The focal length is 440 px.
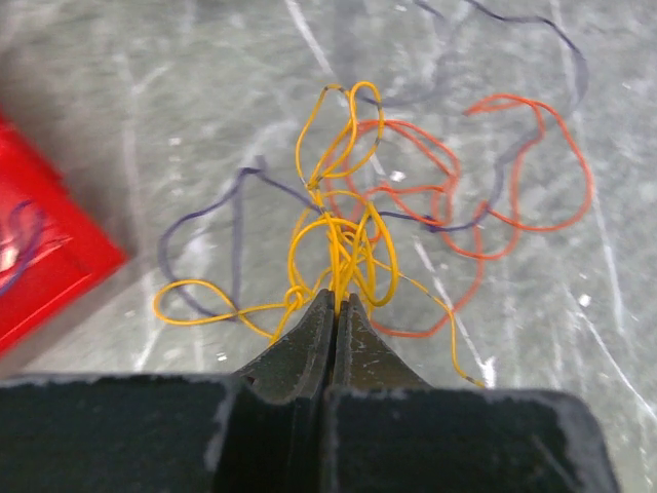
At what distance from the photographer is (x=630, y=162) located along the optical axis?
11.78 inches

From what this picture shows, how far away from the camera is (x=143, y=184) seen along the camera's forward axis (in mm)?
243

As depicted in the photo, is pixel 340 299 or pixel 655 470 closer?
pixel 340 299

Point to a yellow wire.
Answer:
(343, 231)

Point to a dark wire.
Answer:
(234, 194)

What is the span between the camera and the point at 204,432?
0.107 ft

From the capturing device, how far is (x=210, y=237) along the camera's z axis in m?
0.24

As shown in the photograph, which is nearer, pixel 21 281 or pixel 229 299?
pixel 21 281

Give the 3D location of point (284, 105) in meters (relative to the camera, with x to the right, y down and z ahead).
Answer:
(-0.025, -0.084, 0.266)

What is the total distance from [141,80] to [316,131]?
0.10 metres

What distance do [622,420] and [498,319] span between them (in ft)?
0.33

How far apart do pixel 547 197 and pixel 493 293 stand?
7.8cm

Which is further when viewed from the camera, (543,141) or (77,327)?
(543,141)

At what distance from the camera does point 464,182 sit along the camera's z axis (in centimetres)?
27.4

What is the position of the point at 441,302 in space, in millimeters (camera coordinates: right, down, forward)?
(66, 33, 254)

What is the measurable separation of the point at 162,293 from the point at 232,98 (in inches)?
4.63

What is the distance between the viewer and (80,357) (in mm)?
219

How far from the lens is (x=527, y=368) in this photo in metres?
0.25

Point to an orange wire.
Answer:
[531,155]

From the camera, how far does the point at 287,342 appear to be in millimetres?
99
